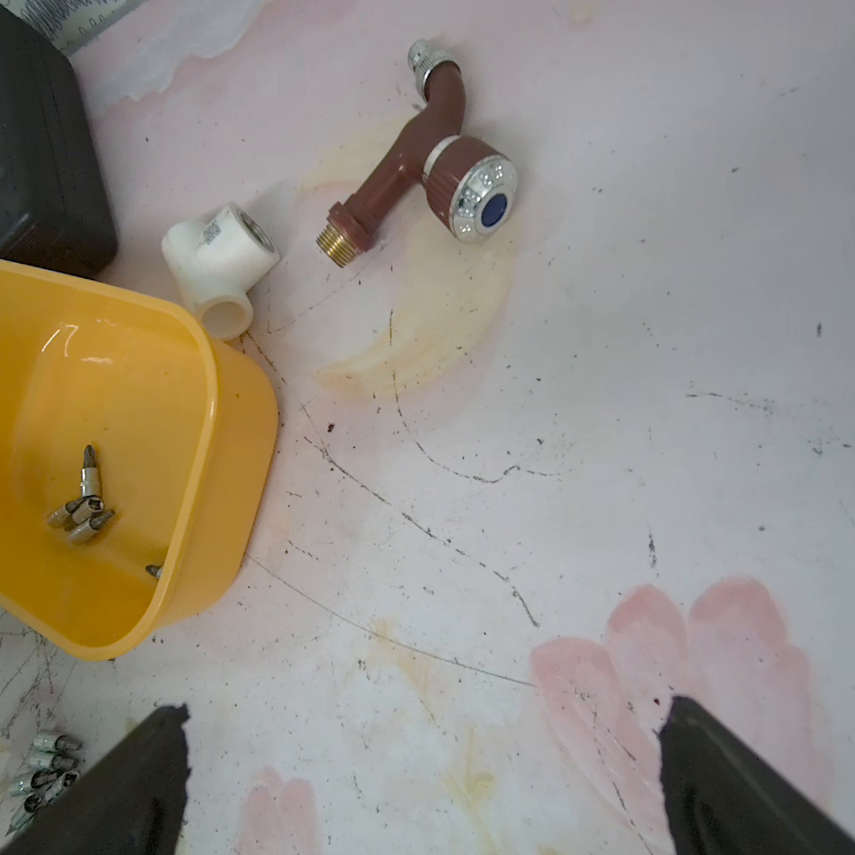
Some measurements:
Are the gripper fingertips closer than 0.1 meters to the brown tap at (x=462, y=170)?
=> No
Please estimate the fingertips' distance from the white plastic tee pipe fitting. In m, please.
=> 0.25 meters
